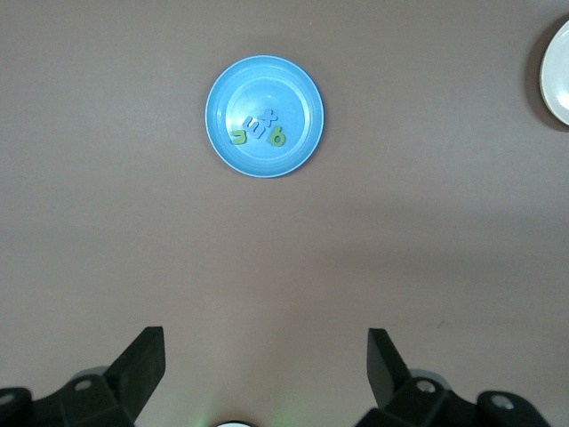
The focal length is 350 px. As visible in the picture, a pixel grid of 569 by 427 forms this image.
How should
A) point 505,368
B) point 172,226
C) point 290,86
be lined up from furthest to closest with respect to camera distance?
point 505,368 → point 172,226 → point 290,86

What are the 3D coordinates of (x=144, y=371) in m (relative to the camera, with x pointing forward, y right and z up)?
(0.130, -0.054, -0.059)

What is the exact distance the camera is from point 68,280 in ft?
2.144

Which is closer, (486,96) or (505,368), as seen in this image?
(486,96)

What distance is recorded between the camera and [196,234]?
638mm

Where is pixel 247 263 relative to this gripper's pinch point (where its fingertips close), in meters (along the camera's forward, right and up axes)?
(0.483, -0.064, -0.025)

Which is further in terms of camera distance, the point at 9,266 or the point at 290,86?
the point at 9,266

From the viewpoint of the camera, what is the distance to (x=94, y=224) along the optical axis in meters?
0.635

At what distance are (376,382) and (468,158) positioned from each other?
1.909 ft

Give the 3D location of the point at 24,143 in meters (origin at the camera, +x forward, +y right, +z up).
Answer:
(0.609, -0.469, 0.131)

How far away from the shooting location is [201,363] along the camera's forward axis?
2.241 feet

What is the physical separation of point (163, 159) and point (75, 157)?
0.159 meters

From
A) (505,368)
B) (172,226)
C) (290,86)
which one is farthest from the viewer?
(505,368)

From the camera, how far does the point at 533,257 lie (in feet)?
2.114

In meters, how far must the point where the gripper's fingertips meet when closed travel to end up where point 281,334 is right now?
0.535

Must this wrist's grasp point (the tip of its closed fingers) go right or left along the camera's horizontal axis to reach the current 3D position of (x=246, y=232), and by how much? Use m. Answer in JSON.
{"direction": "left", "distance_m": 0.065}

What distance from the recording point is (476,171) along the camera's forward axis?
617 millimetres

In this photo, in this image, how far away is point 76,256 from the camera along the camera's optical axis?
2.118ft

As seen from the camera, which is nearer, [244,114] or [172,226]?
[244,114]

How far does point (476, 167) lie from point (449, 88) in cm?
14.8

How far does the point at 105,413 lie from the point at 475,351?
0.757 metres

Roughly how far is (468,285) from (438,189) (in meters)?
0.195

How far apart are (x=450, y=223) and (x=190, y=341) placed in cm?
54.4

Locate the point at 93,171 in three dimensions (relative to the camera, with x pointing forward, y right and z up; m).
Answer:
(0.618, -0.349, 0.083)

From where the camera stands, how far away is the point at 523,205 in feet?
2.059

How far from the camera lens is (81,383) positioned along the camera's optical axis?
104mm

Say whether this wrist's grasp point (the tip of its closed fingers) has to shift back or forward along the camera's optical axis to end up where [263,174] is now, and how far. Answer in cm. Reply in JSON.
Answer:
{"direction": "forward", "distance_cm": 43.6}
